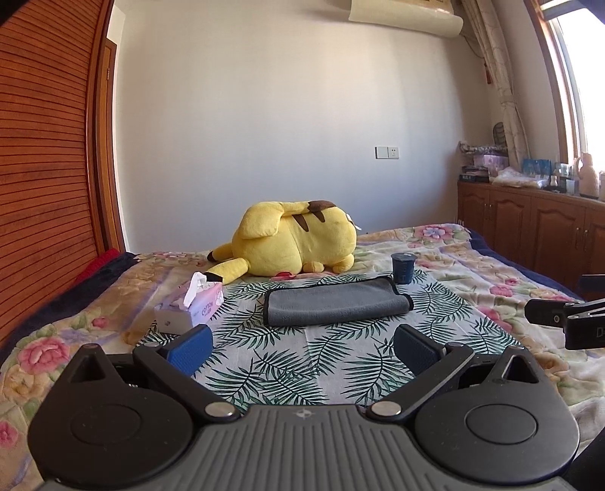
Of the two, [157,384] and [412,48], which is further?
[412,48]

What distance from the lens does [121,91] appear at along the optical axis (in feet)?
4.778

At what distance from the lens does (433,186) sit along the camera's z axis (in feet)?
6.101

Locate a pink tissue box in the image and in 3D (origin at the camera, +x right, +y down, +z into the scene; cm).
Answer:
(191,308), at (-20.9, 8.6, 48.4)

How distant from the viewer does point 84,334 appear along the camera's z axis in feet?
1.473

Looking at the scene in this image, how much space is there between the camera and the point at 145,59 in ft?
4.596

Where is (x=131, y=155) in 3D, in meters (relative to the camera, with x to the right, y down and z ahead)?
(-1.236, -0.754, 1.618)

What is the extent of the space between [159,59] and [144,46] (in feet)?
0.716

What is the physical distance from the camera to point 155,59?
141.8 cm

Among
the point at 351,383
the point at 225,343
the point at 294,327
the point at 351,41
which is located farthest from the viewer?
the point at 351,41

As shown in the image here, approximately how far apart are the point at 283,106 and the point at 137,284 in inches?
57.28

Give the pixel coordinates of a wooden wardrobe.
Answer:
[45,151]

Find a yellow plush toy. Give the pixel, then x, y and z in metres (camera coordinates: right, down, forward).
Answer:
(295, 238), at (-0.029, -0.070, 0.841)

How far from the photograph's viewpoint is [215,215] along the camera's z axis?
1817mm

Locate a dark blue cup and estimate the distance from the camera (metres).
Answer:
[404, 267], 0.667 metres

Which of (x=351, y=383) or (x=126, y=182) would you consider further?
(x=126, y=182)

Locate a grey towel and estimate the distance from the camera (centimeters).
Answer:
[337,302], 57.8 centimeters

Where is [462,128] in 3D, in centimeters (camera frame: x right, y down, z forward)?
(119.9, -101.9, 173.2)

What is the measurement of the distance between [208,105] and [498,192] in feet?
6.372

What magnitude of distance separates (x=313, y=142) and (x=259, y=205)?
1096 mm

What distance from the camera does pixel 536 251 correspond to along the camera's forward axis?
3.729 ft

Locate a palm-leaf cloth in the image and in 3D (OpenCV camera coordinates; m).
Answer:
(303, 362), at (-0.003, 0.153, 0.407)

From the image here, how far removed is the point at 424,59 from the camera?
5.129 feet
